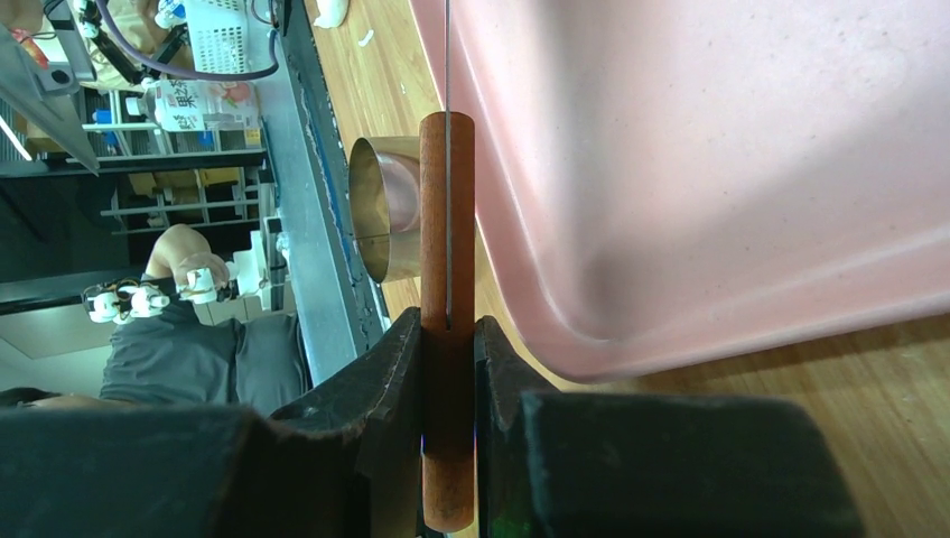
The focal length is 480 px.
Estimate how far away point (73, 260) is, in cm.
376.7
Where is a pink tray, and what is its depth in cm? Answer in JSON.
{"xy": [714, 157], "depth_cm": 9.9}
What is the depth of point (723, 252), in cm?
10.0
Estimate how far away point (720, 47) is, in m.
0.094
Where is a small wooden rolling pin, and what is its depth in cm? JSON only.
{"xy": [446, 260], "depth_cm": 12.6}
